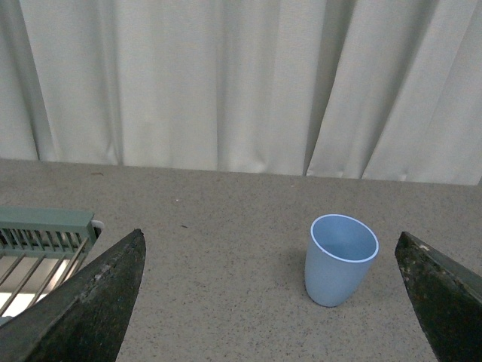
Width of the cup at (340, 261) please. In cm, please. Roughly 7.5 centimeters.
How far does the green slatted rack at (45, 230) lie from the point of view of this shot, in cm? Roughly 49.0 centimeters.
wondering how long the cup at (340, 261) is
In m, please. Roughly 0.117 meters.
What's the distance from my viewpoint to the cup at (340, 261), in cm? Roughly 32.5 centimeters.
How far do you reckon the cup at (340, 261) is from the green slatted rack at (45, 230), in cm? Roughly 46.0 centimeters.
